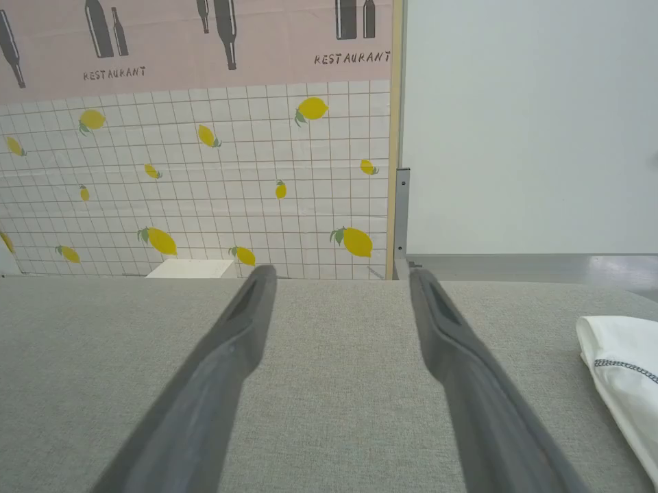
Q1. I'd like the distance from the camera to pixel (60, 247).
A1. Close to 1094 mm.

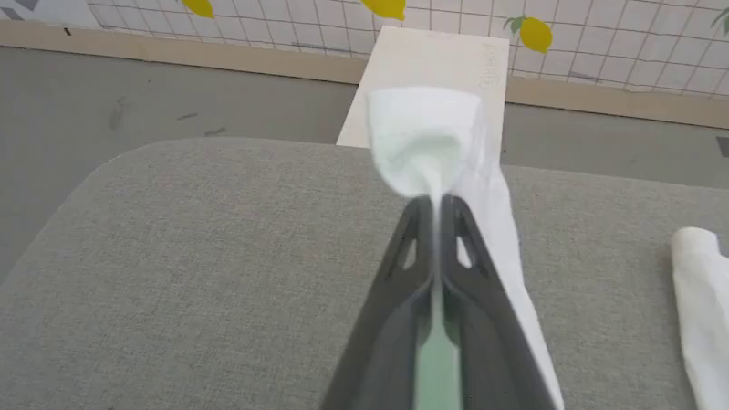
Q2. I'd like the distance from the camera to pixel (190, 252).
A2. Close to 287 mm.

